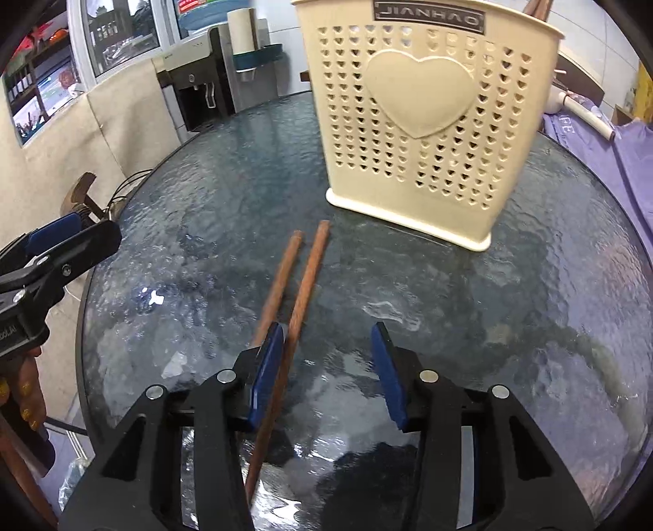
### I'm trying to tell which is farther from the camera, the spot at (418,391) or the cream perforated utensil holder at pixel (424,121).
the cream perforated utensil holder at pixel (424,121)

